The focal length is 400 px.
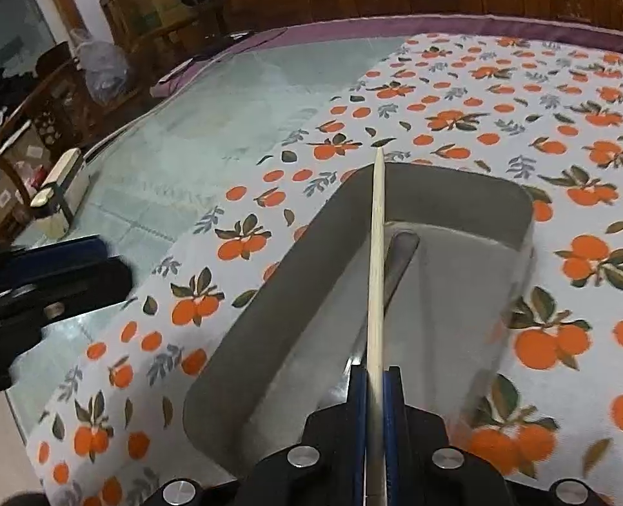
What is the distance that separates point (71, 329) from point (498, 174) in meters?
0.438

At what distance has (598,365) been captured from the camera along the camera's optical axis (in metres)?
0.167

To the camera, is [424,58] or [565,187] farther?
[424,58]

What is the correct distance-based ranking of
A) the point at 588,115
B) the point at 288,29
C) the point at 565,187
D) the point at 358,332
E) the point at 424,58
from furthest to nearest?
the point at 288,29 > the point at 424,58 > the point at 588,115 > the point at 565,187 > the point at 358,332

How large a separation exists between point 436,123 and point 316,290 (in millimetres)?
234

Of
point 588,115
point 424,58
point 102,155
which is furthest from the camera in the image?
point 102,155

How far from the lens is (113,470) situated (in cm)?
22.4

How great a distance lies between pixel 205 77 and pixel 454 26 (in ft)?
2.250

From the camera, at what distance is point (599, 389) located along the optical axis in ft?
0.518

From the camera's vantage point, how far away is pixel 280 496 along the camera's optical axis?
6.6cm

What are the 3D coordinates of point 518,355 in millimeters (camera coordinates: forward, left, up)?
(191, -112, -56)

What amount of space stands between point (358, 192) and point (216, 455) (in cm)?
18.5

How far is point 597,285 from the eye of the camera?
198 mm

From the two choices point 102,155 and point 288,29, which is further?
point 288,29

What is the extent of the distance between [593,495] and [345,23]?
1488mm

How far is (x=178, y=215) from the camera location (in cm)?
42.5

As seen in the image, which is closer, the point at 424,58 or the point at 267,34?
the point at 424,58

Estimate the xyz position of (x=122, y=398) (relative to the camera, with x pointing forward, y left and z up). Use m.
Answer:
(0.265, 0.148, -0.106)

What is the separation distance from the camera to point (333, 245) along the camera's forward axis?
0.848 feet

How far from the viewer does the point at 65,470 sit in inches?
9.25

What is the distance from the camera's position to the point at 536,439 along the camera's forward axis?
0.156 m

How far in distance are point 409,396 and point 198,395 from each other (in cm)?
11.0

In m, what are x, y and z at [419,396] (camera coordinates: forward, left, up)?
(0.195, -0.056, -0.076)
